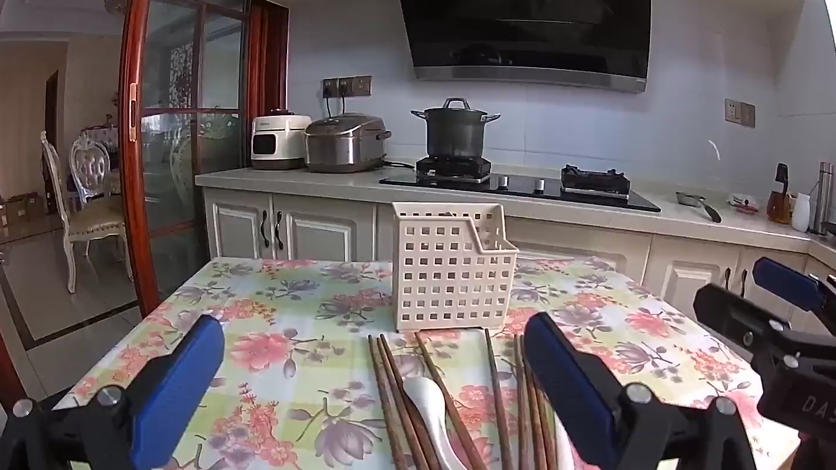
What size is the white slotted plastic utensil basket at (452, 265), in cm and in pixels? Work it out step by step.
Actual span ≈ 16.1 cm
Edge pixels: (455, 203), (455, 327)
Span in the image = 327 − 203 = 124 px
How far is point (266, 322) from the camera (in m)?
0.449
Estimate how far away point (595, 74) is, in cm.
105.1
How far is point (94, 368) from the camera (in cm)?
29.8
